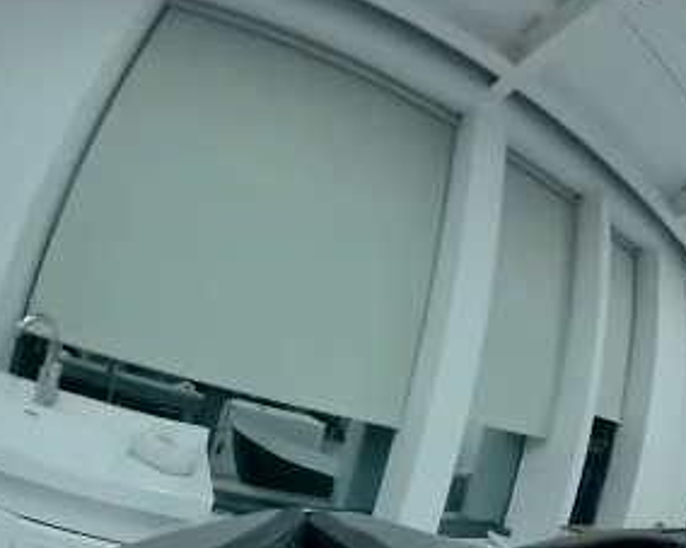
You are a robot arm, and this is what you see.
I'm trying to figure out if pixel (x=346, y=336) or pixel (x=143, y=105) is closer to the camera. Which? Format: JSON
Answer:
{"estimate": "pixel (x=143, y=105)"}
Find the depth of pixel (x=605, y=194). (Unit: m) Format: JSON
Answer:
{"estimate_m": 1.187}
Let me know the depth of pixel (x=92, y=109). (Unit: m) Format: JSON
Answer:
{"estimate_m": 0.669}
